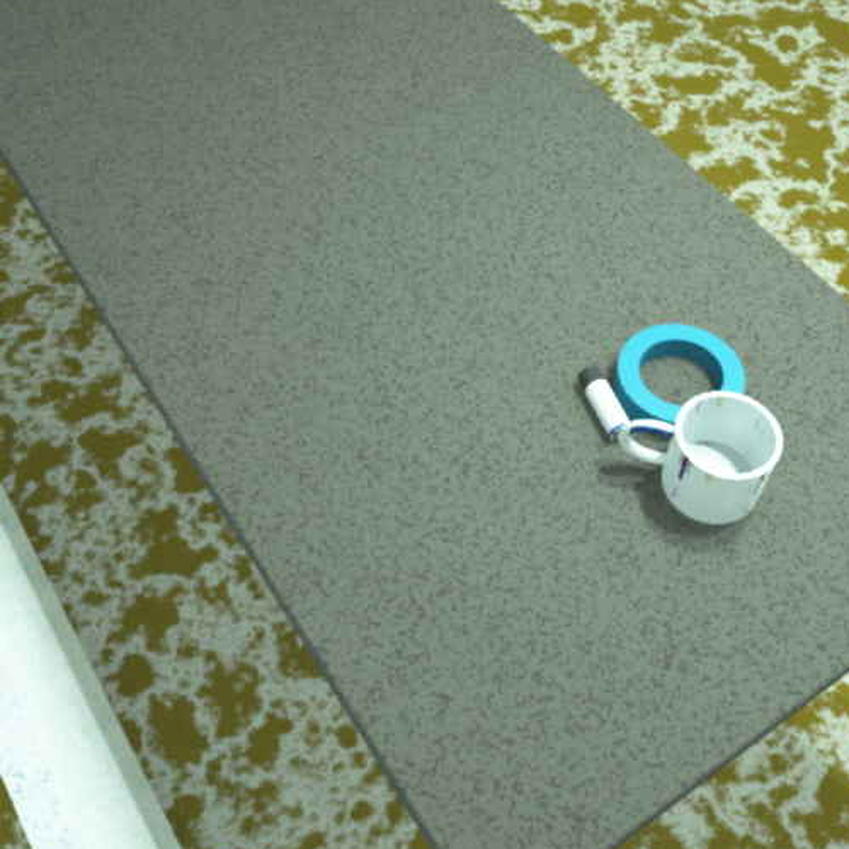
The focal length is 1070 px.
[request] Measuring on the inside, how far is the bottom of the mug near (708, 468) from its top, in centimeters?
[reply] about 6.5cm
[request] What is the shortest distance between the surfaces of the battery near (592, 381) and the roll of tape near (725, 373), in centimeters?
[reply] about 0.6cm
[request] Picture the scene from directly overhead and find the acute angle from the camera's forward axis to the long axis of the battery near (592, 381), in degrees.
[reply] about 19°
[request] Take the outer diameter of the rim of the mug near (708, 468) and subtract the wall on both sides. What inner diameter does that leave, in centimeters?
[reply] about 7.7cm
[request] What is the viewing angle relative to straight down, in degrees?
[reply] about 35°
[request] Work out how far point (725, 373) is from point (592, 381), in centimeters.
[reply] about 11.9cm
